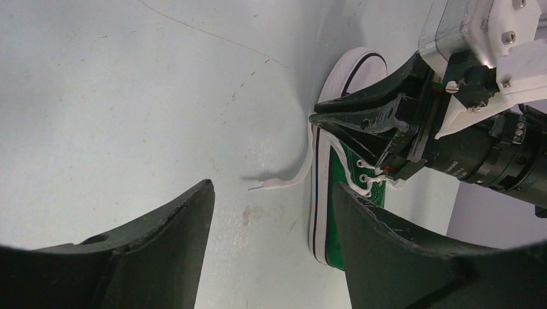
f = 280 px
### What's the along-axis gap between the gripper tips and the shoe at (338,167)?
The shoe at (338,167) is 0.097m ahead.

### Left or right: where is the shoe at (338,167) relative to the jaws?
From what I can see, right.

